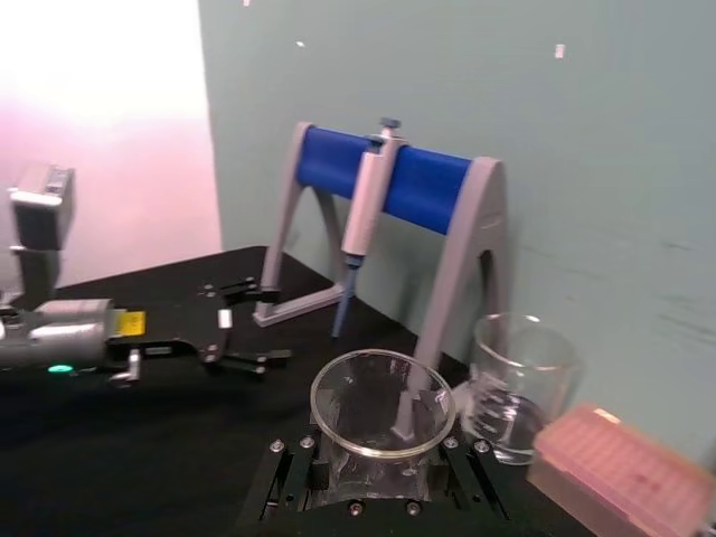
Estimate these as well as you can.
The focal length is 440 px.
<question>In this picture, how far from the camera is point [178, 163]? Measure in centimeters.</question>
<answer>101.1 cm.</answer>
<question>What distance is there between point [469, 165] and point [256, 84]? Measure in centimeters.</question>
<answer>57.4 cm.</answer>
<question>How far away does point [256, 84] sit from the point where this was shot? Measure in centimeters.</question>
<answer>81.3 cm.</answer>
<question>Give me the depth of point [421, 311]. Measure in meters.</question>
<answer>0.606 m.</answer>
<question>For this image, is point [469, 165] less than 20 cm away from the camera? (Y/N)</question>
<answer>N.</answer>
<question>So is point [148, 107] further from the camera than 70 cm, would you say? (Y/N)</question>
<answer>Y.</answer>
